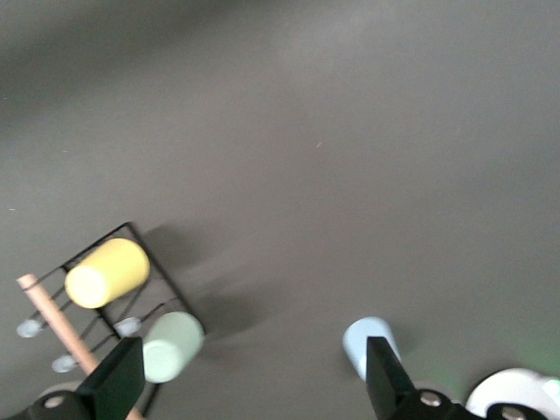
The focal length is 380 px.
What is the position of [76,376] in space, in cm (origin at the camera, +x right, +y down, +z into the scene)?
(-35.6, 29.1, 64.7)

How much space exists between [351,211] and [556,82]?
36.3 centimetres

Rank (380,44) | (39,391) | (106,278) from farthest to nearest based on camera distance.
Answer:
(39,391)
(380,44)
(106,278)

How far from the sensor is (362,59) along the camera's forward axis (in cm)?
56.3

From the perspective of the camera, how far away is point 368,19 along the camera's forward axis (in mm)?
553

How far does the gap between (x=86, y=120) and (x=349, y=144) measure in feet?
1.31

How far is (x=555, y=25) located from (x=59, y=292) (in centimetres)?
87.0

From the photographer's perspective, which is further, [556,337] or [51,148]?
[556,337]

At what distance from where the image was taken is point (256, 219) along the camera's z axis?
60.4cm

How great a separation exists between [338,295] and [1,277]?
55.7 cm

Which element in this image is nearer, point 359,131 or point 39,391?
point 359,131

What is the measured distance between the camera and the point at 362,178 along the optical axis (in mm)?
598

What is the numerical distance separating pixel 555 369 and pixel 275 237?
562 millimetres

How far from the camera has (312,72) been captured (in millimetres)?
564

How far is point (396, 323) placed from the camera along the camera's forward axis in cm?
65.0

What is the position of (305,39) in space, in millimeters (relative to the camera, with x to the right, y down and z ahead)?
(37, -248, 555)

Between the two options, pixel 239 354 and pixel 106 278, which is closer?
pixel 106 278

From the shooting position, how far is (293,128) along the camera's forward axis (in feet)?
1.90

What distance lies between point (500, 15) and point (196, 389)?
2.521 feet

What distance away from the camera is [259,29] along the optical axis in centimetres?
55.0

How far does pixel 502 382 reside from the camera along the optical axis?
2.125 ft

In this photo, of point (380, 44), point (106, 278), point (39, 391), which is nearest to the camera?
point (106, 278)

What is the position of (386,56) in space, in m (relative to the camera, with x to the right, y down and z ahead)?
(0.157, -0.226, 0.564)
